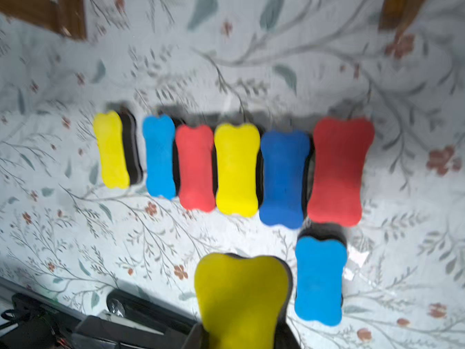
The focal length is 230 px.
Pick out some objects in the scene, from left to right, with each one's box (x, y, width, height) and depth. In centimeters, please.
light blue sponge: [142, 115, 34, 85]; 21.3 cm
red sponge: [175, 125, 41, 87]; 20.0 cm
light blue sponge: [295, 236, 52, 90]; 18.3 cm
red sponge: [307, 117, 68, 110]; 15.8 cm

